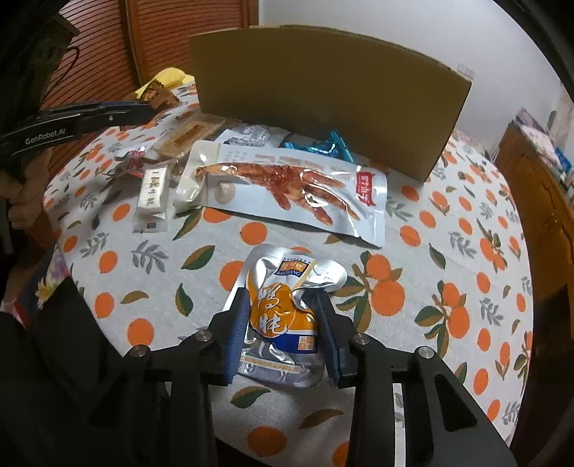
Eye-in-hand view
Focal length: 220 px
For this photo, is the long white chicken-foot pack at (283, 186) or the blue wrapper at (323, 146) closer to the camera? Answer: long white chicken-foot pack
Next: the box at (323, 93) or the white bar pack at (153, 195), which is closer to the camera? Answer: white bar pack
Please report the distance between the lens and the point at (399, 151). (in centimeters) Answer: 18.3
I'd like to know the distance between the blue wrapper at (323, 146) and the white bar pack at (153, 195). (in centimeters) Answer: 15.2
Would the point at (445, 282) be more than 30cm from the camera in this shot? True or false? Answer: False
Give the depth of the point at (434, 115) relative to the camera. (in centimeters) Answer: 13.4
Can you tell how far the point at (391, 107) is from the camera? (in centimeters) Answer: 15.3
